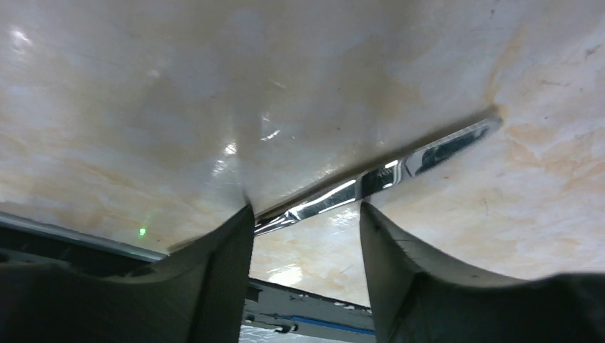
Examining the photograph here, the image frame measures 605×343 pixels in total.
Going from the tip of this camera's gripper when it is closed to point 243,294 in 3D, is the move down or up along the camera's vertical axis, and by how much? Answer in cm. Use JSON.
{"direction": "down", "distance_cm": 3.0}

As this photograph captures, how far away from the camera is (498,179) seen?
0.130m

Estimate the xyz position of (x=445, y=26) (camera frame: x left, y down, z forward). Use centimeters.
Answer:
(-3.5, -3.6, 7.7)

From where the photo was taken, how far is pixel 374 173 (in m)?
0.125

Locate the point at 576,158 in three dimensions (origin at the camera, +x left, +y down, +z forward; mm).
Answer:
(-105, -5, 119)

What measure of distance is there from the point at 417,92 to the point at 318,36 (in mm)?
35

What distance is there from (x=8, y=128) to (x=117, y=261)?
114mm

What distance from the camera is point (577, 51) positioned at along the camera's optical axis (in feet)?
0.272

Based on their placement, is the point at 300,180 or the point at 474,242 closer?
the point at 300,180

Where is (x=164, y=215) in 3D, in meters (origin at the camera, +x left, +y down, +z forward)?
(0.071, 0.022, 0.152)

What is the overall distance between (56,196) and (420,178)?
16.2 centimetres

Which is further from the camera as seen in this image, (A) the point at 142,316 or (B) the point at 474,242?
(B) the point at 474,242

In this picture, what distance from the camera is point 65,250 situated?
0.574ft

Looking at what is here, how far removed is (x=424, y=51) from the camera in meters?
0.082

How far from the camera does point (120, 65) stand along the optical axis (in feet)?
0.278

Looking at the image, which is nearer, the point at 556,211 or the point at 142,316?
the point at 142,316

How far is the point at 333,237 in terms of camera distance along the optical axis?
175 millimetres

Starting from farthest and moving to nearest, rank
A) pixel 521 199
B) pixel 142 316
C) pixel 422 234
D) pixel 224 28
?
1. pixel 422 234
2. pixel 521 199
3. pixel 224 28
4. pixel 142 316

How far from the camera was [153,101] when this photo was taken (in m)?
0.095

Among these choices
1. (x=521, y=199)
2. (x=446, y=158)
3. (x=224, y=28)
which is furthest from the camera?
(x=521, y=199)

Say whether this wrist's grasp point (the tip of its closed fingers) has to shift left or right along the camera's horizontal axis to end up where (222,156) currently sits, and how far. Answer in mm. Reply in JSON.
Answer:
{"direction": "left", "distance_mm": 32}

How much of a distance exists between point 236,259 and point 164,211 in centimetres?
6.3

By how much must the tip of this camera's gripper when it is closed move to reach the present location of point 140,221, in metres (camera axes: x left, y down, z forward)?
(0.086, 0.007, 0.008)

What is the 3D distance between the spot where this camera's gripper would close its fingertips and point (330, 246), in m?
0.046

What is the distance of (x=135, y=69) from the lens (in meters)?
0.086

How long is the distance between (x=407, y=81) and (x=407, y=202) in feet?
0.230

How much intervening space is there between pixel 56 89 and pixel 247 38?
0.204 ft
